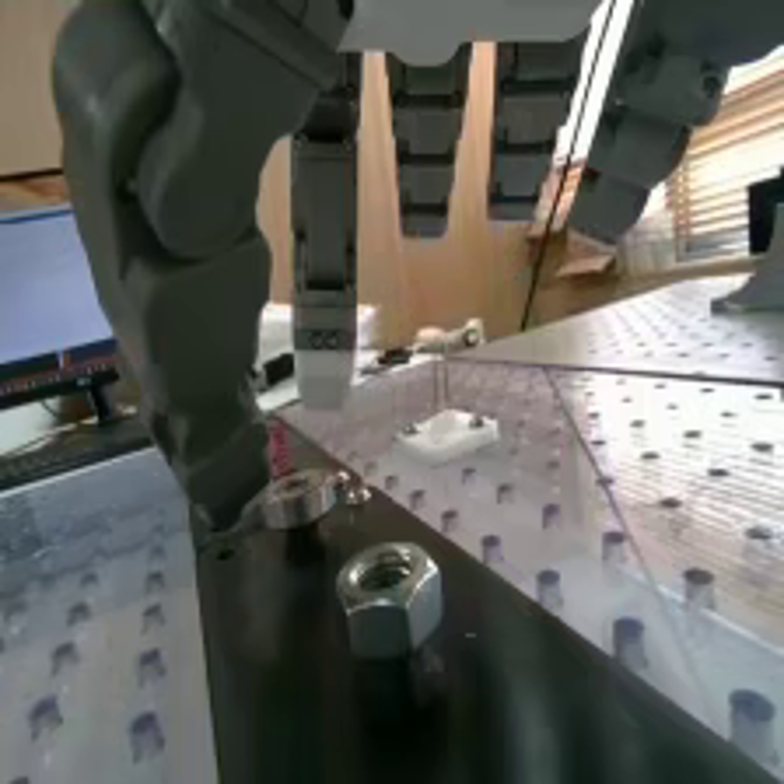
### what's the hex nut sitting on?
it's sitting on a dark, shiny strip.

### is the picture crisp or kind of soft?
it's a bit soft and blurry, especially toward the background.

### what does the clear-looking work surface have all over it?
it's covered in rows of small holes.

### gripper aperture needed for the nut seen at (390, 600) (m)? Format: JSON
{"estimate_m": 0.018}

